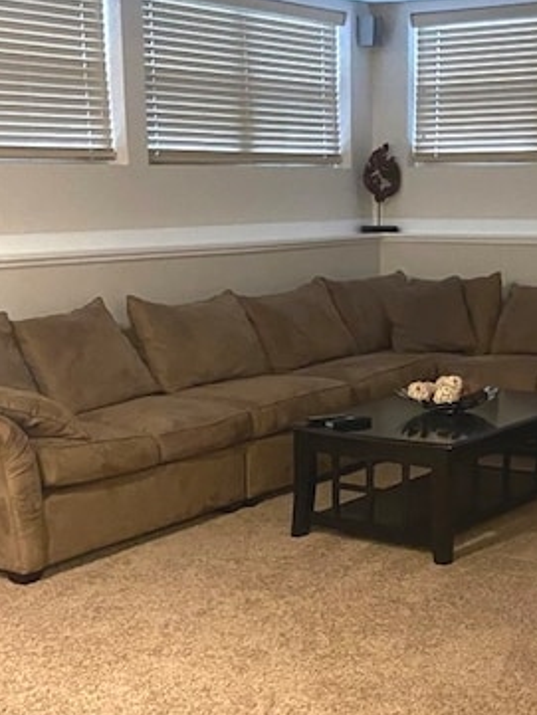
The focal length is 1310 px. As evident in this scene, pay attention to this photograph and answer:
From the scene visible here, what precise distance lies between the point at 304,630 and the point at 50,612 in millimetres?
826

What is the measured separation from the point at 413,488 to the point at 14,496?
1661 mm

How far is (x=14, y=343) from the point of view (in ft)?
17.0

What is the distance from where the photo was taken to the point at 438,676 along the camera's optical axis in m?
3.50

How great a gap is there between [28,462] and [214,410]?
3.39ft

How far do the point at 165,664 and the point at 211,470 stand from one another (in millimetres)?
1530

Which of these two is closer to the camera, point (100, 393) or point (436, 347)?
point (100, 393)

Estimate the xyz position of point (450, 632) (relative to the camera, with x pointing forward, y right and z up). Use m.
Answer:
(3.83, 0.54, -0.82)

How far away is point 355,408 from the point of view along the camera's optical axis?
5345 mm

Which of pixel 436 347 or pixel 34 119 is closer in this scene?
pixel 34 119

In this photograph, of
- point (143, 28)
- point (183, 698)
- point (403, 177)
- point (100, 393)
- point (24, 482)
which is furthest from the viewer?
point (403, 177)

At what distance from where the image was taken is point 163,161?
20.9ft

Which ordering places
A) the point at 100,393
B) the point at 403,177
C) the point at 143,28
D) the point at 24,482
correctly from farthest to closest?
the point at 403,177 > the point at 143,28 > the point at 100,393 > the point at 24,482

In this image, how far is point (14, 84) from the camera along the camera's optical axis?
18.6ft

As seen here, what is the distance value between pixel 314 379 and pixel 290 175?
1658 millimetres

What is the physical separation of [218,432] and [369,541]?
2.45 feet

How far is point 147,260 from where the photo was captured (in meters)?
6.17

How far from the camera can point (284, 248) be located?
23.1ft

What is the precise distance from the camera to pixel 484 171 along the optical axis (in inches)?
290

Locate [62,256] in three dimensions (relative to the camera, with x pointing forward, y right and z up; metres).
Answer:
(5.72, -0.88, 0.42)

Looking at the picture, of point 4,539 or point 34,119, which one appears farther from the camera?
point 34,119

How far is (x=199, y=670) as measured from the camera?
359 centimetres

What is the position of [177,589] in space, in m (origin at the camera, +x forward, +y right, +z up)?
(4.31, -0.30, -0.77)
